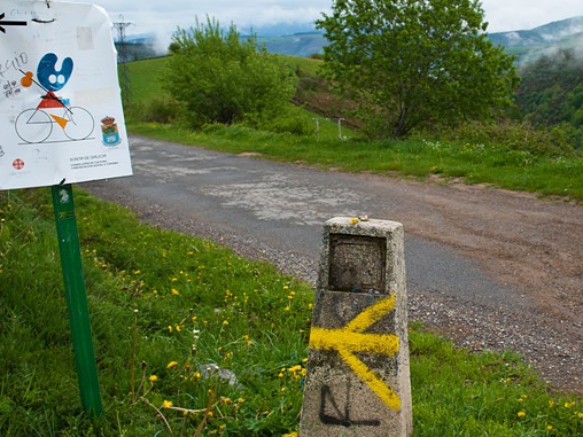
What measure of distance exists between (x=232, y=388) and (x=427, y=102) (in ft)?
48.6

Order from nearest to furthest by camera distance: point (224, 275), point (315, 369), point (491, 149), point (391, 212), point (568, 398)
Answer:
point (315, 369) < point (568, 398) < point (224, 275) < point (391, 212) < point (491, 149)

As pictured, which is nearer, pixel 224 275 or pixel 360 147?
pixel 224 275

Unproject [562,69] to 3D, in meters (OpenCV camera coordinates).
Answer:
(22.97, -12.69, 52.55)

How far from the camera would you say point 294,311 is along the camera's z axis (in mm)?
5303

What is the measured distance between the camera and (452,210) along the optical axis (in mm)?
9126

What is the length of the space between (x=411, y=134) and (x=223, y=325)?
13624 millimetres

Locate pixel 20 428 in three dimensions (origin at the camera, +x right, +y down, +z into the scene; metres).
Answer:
(-1.23, 0.97, 3.32)

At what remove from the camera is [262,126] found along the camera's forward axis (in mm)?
28121

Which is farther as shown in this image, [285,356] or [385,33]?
[385,33]

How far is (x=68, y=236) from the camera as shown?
10.5 ft

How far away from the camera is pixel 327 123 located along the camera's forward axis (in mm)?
40948

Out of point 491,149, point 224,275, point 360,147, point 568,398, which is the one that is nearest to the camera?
point 568,398

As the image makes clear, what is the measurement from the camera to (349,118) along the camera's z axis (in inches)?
744

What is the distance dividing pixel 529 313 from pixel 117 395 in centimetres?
327

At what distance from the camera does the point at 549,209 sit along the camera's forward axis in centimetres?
880

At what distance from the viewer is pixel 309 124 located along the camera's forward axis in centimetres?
2928

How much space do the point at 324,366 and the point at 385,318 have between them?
0.37 meters

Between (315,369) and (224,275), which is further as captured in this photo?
(224,275)

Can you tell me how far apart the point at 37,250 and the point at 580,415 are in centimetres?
387

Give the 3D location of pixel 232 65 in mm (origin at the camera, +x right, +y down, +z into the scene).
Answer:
(-2614, -7066, 31010)

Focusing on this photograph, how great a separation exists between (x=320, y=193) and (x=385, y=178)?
1.65 meters

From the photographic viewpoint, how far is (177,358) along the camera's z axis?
4.14 m
